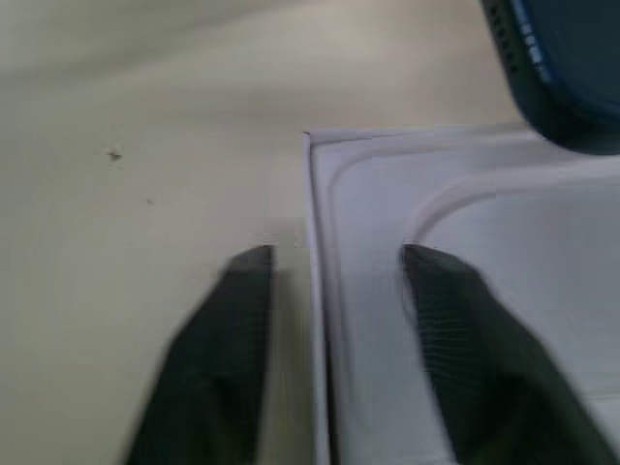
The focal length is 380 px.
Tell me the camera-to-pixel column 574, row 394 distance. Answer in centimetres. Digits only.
6.4
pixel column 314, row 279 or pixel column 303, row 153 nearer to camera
pixel column 314, row 279
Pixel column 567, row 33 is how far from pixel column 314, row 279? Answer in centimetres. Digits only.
7.6
